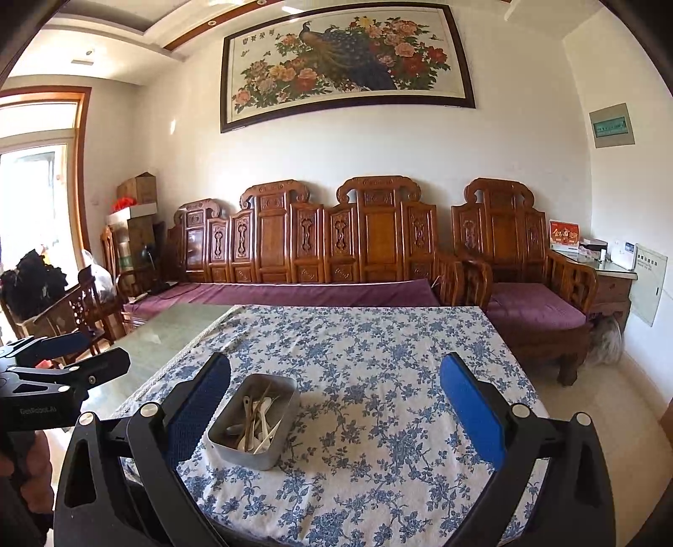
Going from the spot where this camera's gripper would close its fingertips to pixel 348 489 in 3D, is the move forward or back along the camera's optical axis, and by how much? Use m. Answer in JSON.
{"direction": "forward", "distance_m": 0.182}

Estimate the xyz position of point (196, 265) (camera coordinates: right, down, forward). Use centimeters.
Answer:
(-110.7, -14.7, 186.6)

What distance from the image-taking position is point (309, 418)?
0.473m

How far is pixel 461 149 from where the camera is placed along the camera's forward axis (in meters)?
1.355

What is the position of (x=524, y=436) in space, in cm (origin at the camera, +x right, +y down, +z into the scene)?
(5.8, 4.7, 5.3)

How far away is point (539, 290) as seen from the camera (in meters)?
1.157

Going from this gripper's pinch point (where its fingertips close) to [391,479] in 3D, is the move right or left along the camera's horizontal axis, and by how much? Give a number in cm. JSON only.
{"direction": "right", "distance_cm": 8.9}

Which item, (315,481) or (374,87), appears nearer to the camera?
(315,481)

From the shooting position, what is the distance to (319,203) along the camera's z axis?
1.655 metres

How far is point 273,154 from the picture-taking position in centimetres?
161.2

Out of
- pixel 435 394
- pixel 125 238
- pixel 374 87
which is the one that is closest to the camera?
pixel 435 394

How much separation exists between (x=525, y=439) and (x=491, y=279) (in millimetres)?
1040

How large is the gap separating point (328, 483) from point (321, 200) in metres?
1.591

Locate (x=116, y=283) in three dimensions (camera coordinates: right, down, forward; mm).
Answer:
(-1612, -5, 1407)

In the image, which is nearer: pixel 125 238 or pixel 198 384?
pixel 198 384

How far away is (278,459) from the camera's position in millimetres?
373

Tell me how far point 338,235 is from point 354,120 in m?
0.787

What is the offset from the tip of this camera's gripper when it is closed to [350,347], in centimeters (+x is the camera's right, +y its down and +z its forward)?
(4.2, 14.3, 58.9)

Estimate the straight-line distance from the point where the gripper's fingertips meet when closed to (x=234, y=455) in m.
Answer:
0.370

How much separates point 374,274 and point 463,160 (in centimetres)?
95.8

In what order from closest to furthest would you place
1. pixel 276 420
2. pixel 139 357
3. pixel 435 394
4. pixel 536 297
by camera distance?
pixel 276 420, pixel 435 394, pixel 139 357, pixel 536 297

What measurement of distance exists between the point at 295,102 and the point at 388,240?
115.8 centimetres

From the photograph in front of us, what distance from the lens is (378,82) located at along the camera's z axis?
51.16 inches

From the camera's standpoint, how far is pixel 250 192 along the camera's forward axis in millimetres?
1688

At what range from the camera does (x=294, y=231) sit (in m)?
1.663

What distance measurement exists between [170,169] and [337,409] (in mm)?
2329

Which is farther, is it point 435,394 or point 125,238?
point 125,238
